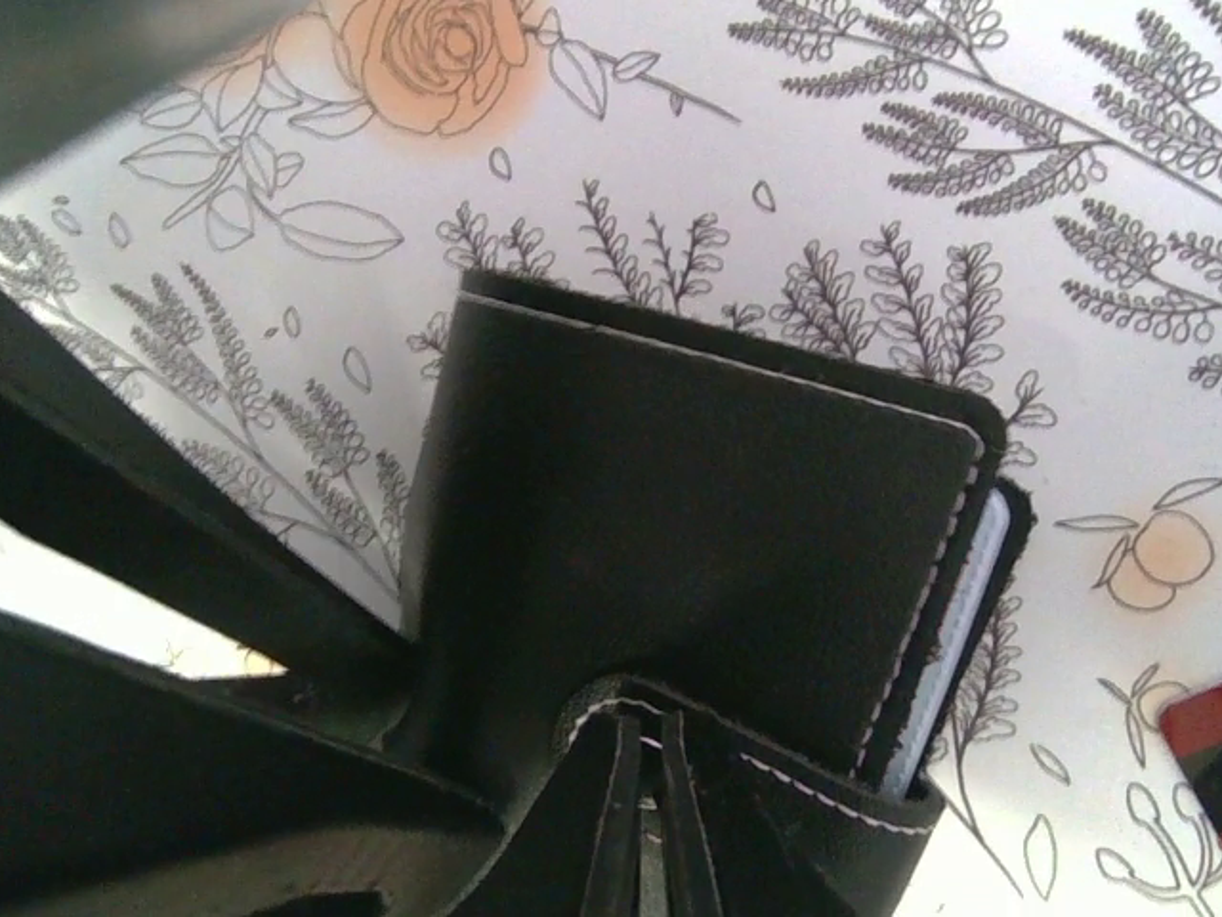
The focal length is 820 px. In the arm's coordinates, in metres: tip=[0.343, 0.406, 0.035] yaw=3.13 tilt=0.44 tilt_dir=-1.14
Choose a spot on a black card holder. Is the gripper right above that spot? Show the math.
Black card holder: pixel (671, 516)
Where the gripper would land: (664, 752)
Gap right in the image ≈ 0.001 m
Gap up in the image ≈ 0.027 m
Image right, in the arm's axes = (cos(yaw), sin(yaw)) = (cos(3.13), sin(3.13)) = (-1.000, 0.012)
Image up, in the arm's axes = (-sin(yaw), cos(yaw)) = (-0.012, -1.000)
Move = gap right * image right + gap up * image up = 0.001 * (-1.000, 0.012) + 0.027 * (-0.012, -1.000) = (-0.001, -0.027) m
Goal = tip + move = (0.343, 0.406) + (-0.001, -0.027) = (0.342, 0.379) m
Length of the move = sqrt((-0.001)^2 + (-0.027)^2) = 0.027 m
Lined up (within 0.02 m)? 0.027 >= 0.02, so no
